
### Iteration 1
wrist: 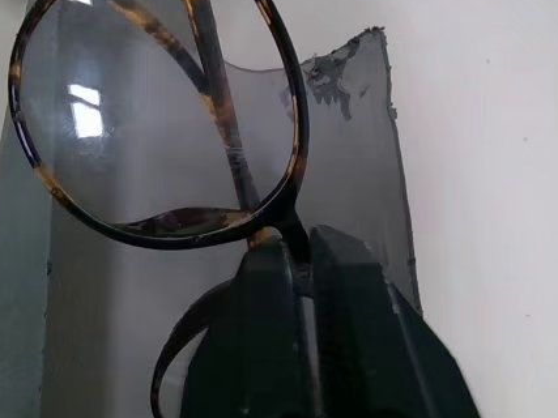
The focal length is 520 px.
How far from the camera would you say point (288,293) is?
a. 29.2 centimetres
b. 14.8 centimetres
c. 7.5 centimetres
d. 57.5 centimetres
c. 7.5 centimetres


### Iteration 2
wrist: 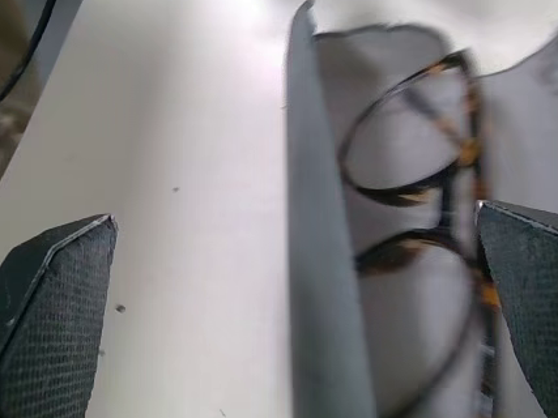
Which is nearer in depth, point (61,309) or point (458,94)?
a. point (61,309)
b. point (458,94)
a. point (61,309)

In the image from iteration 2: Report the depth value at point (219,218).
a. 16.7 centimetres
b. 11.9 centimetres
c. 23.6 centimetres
a. 16.7 centimetres


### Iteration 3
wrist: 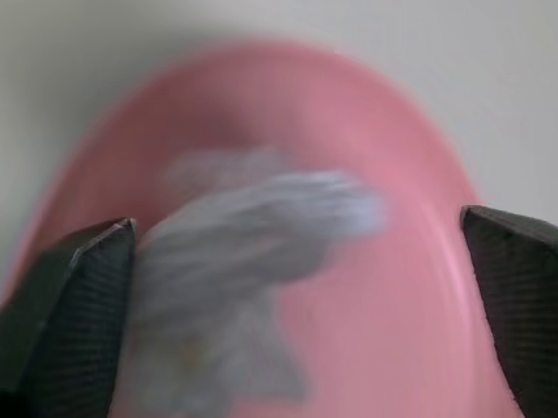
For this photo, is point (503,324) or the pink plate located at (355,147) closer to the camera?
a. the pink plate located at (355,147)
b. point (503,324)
b. point (503,324)

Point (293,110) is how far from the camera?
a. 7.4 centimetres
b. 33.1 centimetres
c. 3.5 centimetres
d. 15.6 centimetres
d. 15.6 centimetres

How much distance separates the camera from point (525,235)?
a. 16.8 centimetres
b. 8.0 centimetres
b. 8.0 centimetres

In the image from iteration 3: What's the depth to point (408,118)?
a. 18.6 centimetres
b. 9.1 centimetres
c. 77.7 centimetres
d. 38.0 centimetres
a. 18.6 centimetres

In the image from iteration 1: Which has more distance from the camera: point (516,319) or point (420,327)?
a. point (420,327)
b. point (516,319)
b. point (516,319)

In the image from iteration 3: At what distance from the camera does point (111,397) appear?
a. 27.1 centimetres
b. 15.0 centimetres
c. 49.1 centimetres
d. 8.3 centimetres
d. 8.3 centimetres

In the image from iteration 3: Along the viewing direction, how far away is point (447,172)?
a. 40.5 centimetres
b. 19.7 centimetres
b. 19.7 centimetres

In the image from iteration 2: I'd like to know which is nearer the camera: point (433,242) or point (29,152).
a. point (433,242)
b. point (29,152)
a. point (433,242)

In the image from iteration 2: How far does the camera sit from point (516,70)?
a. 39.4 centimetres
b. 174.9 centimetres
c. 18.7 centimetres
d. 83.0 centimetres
c. 18.7 centimetres

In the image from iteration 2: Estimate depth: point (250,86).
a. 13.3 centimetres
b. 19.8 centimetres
b. 19.8 centimetres

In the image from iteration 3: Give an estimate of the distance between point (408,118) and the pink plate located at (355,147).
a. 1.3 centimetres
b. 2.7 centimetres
b. 2.7 centimetres

